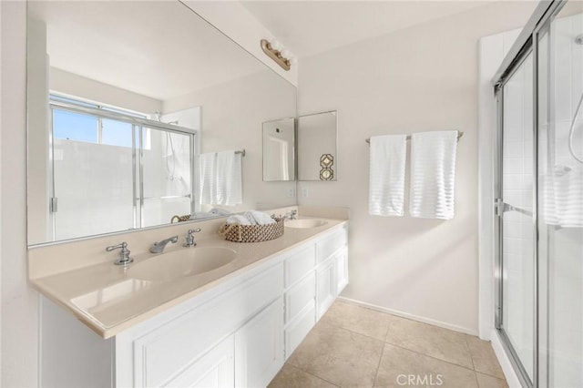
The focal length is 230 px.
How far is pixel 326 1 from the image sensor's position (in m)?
1.60

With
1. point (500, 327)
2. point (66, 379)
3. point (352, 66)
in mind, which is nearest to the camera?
point (66, 379)

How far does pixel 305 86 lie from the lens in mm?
2295

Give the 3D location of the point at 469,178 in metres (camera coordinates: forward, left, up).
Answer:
(1.67, -1.30, 0.12)

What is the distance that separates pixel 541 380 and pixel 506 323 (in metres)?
0.56

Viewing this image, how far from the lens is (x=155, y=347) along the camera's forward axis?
0.63 meters

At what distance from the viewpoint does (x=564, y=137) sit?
101 centimetres

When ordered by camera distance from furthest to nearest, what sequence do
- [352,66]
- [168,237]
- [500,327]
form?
[352,66] → [500,327] → [168,237]

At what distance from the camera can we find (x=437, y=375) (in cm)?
134

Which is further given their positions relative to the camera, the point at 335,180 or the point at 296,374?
the point at 335,180

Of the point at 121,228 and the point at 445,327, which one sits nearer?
the point at 121,228

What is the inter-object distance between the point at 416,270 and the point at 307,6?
2173mm

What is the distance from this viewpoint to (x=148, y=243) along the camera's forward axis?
1093mm

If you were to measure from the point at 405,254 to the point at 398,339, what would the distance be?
0.62 m

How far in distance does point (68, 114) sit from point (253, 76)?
126cm

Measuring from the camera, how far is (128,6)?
1029mm

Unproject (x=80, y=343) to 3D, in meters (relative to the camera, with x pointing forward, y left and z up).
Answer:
(0.70, 0.65, -0.46)

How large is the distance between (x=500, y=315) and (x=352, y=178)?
4.60 feet

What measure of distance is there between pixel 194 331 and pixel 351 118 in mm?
1944

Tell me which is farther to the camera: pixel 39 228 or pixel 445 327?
pixel 445 327

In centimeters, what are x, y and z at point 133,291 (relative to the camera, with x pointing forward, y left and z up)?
(70, 49, -30)

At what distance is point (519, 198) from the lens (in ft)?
4.51

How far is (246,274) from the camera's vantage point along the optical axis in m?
0.94
